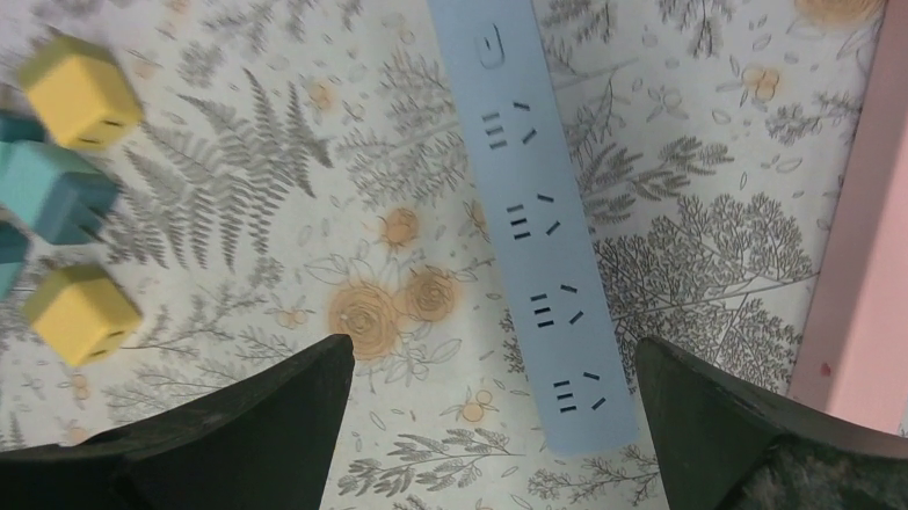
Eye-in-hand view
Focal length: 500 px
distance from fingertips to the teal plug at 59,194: 26.9 cm
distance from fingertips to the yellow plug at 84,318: 26.0 cm
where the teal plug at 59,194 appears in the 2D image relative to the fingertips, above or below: above
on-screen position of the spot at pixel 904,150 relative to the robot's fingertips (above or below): above
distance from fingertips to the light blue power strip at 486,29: 14.9 cm
